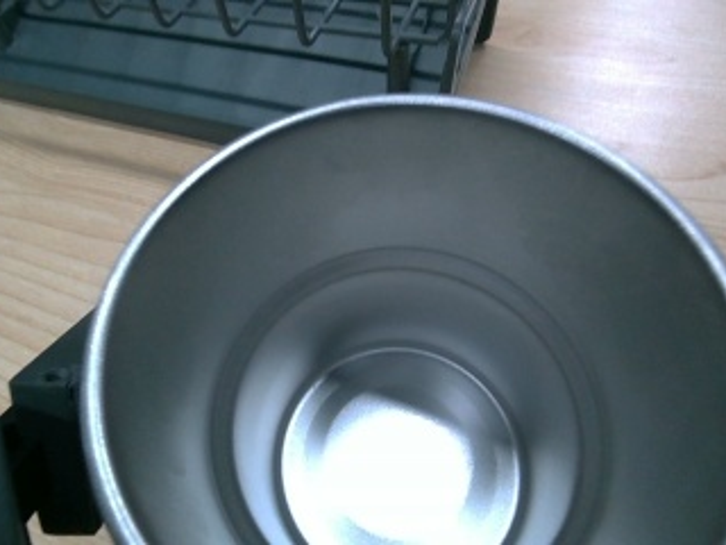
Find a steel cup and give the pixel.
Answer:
[427, 341]

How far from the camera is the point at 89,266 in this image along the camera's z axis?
0.170m

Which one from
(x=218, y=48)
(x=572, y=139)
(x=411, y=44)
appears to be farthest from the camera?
(x=218, y=48)

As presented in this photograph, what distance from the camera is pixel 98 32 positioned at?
0.686ft

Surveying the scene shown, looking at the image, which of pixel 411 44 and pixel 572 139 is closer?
pixel 572 139

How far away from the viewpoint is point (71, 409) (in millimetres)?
64

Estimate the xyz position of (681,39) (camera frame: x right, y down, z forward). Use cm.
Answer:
(13.6, -10.0, 21.6)

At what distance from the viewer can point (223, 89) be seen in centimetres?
19.1

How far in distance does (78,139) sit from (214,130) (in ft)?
0.218

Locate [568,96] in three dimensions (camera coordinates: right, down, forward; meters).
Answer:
(0.083, -0.071, 0.202)

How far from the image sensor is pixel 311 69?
186 mm

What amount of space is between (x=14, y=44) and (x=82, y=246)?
119 millimetres

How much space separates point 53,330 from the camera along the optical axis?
15.7cm

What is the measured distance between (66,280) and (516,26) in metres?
0.219

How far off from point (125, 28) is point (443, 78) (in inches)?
5.83

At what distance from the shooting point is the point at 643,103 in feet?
0.647

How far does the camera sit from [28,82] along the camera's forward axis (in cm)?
21.2

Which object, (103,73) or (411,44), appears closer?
(411,44)
